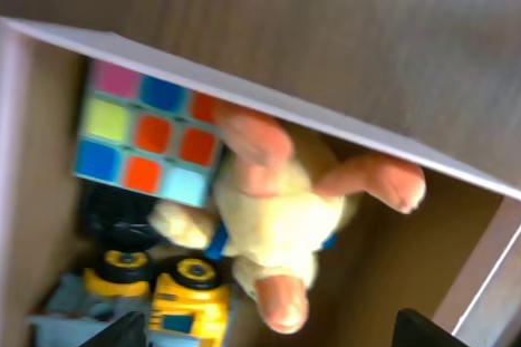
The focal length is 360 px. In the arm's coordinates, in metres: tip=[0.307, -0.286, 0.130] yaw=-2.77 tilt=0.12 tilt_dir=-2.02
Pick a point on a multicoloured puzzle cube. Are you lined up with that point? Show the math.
Multicoloured puzzle cube: at (151, 146)
Where the gripper would land: (258, 224)
Offset right in the image ≈ -0.044 m
Offset up in the image ≈ 0.032 m
Image right, in the arm's axes = (cos(yaw), sin(yaw)) = (cos(-2.77), sin(-2.77)) = (-0.932, -0.363)
Image up, in the arm's axes = (-sin(yaw), cos(yaw)) = (0.363, -0.932)
Move = offset right · image right + offset up · image up = -0.044 · (-0.932, -0.363) + 0.032 · (0.363, -0.932) = (0.053, -0.014) m
Goal = tip + move = (0.307, -0.286) + (0.053, -0.014) = (0.360, -0.300) m
Length of the move = √(0.053² + (-0.014)²) = 0.055 m
Lined up (within 0.02 m)? 0.055 ≥ 0.02, so no
